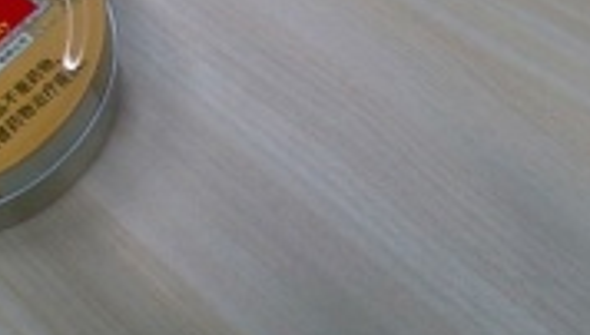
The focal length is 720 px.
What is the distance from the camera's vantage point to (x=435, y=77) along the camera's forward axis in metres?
0.162

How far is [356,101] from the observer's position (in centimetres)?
15.8

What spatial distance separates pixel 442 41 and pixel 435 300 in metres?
0.058

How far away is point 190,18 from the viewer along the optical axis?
0.162 meters

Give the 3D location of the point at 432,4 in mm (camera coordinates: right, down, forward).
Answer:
(31, -37, 169)

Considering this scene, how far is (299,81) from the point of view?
0.519 ft

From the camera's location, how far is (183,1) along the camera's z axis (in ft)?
0.538

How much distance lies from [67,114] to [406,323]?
7.4 cm

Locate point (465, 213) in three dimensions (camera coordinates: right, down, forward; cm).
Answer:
(3.3, 0.9, 15.0)

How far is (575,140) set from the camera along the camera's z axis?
15.9cm

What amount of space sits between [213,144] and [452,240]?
5.1 centimetres

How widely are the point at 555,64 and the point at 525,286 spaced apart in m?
0.051

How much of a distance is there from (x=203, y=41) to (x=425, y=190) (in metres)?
0.058

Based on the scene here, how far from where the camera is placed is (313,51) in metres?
0.162

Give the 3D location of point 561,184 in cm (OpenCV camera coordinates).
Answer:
(5.3, 0.3, 15.5)

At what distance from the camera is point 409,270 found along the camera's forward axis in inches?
5.68

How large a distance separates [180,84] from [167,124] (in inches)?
0.40

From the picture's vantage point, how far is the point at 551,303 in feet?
0.474
